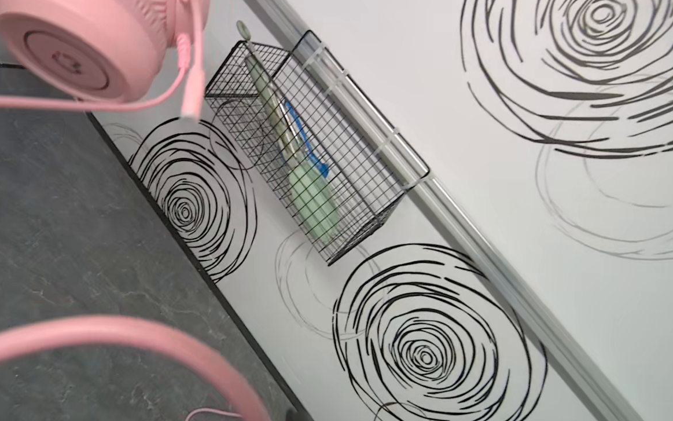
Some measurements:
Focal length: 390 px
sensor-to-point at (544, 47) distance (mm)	528
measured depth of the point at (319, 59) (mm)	573
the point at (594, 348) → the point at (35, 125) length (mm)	920
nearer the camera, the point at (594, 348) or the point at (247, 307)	point at (594, 348)
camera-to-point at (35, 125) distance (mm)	606
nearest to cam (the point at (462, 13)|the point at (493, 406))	point at (462, 13)
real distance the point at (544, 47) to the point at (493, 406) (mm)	483
